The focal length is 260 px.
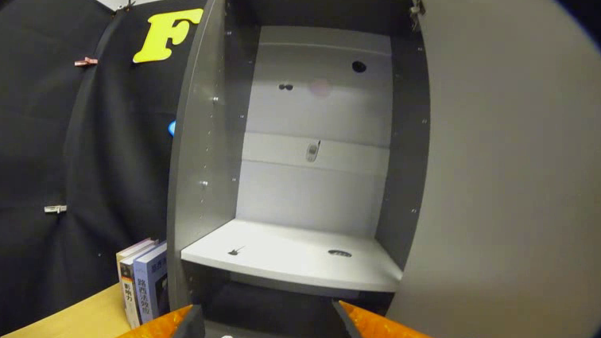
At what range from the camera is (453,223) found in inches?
9.18

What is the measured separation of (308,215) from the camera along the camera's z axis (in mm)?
575

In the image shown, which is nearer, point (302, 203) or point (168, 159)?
point (302, 203)

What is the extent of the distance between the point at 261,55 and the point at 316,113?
0.23 metres

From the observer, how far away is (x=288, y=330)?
0.40 meters

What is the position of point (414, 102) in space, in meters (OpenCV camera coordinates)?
(0.222, -0.148, 0.442)

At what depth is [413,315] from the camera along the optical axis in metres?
0.24

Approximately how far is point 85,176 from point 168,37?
67.1 centimetres

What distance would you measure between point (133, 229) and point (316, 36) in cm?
87.5

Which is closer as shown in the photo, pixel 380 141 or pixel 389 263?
pixel 389 263

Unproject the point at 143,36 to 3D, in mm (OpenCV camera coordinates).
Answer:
(-589, -632, 745)

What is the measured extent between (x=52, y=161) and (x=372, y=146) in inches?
40.71

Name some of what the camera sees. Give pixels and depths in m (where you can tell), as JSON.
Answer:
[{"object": "door", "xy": [517, 164]}, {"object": "tall dark grey cabinet", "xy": [199, 164], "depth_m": 0.366}, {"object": "white shelf", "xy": [295, 255], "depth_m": 0.386}]

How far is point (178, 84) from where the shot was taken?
2.402ft

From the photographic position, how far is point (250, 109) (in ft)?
1.91

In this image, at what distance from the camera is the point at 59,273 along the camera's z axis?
1.829 ft

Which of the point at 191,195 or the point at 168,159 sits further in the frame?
the point at 168,159

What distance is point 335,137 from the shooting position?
1.897 ft
